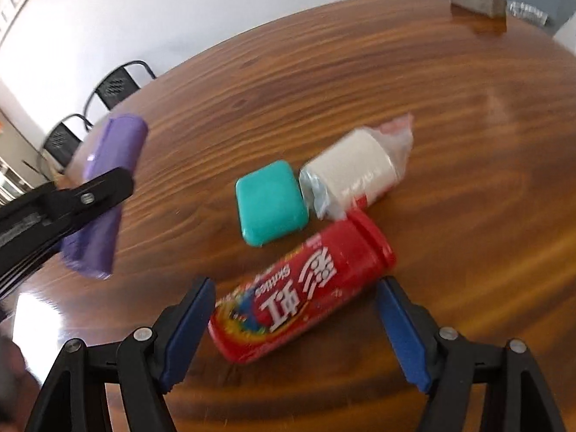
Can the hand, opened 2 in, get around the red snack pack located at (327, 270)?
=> Yep.
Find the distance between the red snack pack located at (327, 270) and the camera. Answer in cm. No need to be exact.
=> 11 cm.
